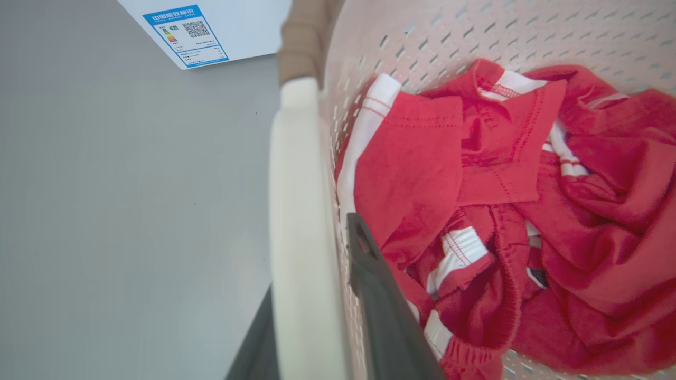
If you stretched a string from the spot at pixel x=583, y=111 straight to the spot at pixel x=596, y=106, how long would it be? Use a full sentence.

The spot at pixel x=583, y=111 and the spot at pixel x=596, y=106 are 11 mm apart.

If you stretched a string from the spot at pixel x=74, y=57 straight to the spot at pixel x=248, y=193, how long would it be? Use a full sentence.

The spot at pixel x=74, y=57 and the spot at pixel x=248, y=193 are 158 mm apart.

If you stretched a string from the spot at pixel x=140, y=309 straight to the spot at pixel x=209, y=342, how long would it be? Use a full sentence.

The spot at pixel x=140, y=309 and the spot at pixel x=209, y=342 are 54 mm apart.

Camera-to-spot at pixel x=583, y=111 range? Use a full sentence.

Looking through the camera, the spot at pixel x=583, y=111 is about 155 mm away.

Is the spot at pixel x=596, y=106 less than 90 mm from the camera? (yes/no)

No

What's the depth to the spot at pixel x=248, y=193? Use a full sentence.

The image puts the spot at pixel x=248, y=193 at a depth of 187 mm.

